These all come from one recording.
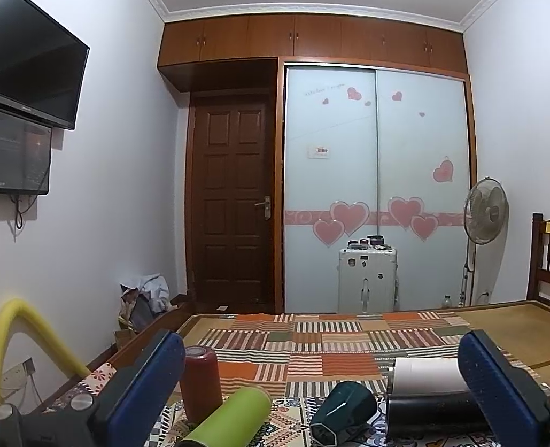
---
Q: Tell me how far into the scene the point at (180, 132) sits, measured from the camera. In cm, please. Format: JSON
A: {"result_cm": 301}
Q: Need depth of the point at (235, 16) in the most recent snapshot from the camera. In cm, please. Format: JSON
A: {"result_cm": 232}
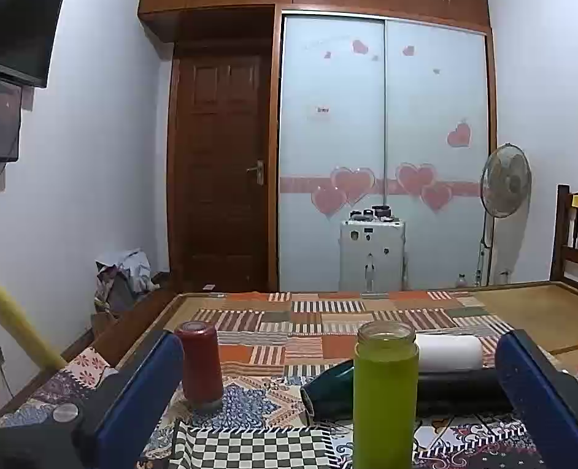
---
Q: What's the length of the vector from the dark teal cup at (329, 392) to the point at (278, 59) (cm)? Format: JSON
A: {"result_cm": 225}
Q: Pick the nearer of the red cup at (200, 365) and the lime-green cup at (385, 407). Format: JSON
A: {"result": "lime-green cup"}
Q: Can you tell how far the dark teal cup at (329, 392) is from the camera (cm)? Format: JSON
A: {"result_cm": 46}
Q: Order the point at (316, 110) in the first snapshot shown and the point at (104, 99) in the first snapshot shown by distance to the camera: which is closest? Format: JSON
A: {"result": "point at (104, 99) in the first snapshot shown"}
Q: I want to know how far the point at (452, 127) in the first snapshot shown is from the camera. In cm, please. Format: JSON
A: {"result_cm": 223}
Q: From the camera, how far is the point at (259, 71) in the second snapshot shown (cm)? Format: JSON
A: {"result_cm": 288}
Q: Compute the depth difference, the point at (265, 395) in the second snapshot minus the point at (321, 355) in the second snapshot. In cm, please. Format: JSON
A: {"result_cm": -51}
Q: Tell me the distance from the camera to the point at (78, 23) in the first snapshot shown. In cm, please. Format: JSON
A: {"result_cm": 125}
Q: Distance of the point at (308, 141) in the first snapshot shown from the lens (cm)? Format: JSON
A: {"result_cm": 236}
